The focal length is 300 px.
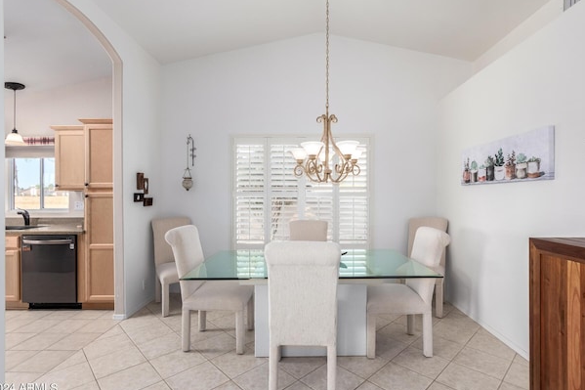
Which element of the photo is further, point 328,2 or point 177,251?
point 328,2

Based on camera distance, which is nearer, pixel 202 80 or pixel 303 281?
pixel 303 281

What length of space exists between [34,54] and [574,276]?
4.97m

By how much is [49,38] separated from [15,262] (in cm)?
246

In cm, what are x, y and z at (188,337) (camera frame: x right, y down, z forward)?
(-86, 119, 251)

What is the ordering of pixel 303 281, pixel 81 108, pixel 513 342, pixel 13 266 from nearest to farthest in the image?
1. pixel 303 281
2. pixel 513 342
3. pixel 13 266
4. pixel 81 108

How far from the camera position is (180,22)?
10.8 ft

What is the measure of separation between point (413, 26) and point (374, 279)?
2973 millimetres

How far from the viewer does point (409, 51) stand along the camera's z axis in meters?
3.99

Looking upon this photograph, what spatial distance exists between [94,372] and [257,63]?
12.2ft

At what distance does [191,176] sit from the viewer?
4102 millimetres

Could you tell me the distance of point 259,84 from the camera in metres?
4.07

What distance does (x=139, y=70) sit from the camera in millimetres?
3558

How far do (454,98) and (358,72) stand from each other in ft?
4.09

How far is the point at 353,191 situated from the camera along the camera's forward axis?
13.1 feet

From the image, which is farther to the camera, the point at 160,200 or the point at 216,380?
the point at 160,200

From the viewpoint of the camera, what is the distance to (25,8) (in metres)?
2.69

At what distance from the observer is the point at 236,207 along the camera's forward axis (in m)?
4.10

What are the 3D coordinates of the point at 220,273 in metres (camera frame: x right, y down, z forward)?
(-0.54, 0.59, 2.28)

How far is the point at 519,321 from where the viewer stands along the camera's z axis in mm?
2407

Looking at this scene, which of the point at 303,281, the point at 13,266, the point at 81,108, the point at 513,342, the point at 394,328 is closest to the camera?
the point at 303,281

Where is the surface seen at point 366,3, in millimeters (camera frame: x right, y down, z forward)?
(790, -2026, 3174)

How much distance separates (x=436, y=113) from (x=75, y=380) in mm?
4572
